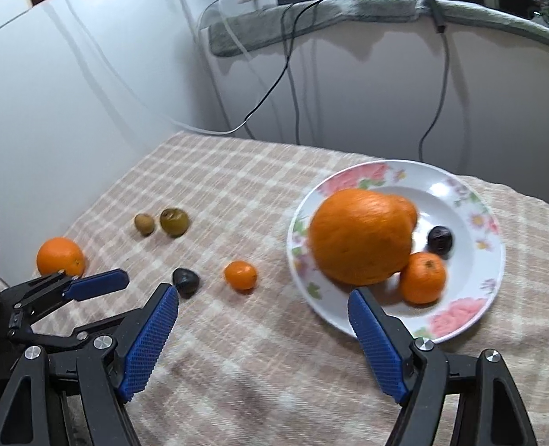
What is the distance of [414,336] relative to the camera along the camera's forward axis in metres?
0.14

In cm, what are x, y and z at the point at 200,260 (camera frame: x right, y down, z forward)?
(-7.5, 3.8, 26.0)

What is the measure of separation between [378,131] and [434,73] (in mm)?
158

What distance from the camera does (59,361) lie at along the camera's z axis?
5.5 cm

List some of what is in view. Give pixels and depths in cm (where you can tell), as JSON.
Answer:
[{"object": "dark plum", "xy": [441, 240], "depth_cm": 18.2}, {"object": "small mandarin", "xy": [424, 277], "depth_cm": 15.3}, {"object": "flowered plate", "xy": [487, 274]}]

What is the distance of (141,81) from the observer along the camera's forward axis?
16.61 inches

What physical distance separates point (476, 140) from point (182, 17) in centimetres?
62.6

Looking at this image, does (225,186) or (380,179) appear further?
(225,186)

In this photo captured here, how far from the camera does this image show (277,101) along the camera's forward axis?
1.696 feet

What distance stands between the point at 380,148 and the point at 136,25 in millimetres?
536

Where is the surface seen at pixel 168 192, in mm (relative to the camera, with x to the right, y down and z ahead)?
(-154, -43, 363)

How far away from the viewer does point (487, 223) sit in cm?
16.9

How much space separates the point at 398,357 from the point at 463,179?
0.893 ft

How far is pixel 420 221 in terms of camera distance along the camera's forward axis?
0.22m

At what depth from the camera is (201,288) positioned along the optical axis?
0.770 ft

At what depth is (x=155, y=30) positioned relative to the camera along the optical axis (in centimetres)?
39.7

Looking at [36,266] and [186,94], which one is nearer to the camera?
[36,266]

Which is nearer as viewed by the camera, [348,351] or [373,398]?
[373,398]
